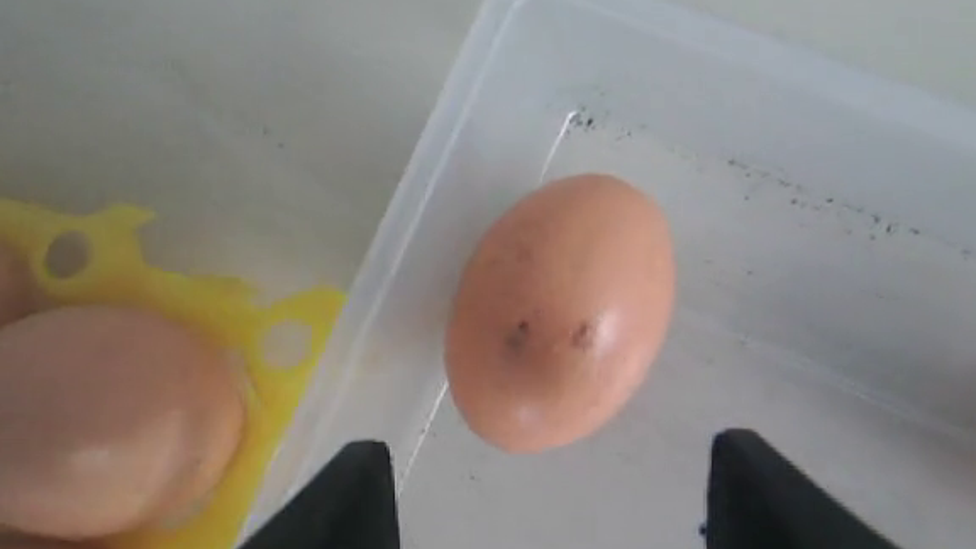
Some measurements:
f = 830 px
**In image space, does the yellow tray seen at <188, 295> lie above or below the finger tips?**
Above

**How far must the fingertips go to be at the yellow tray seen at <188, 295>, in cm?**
Approximately 10.1 centimeters

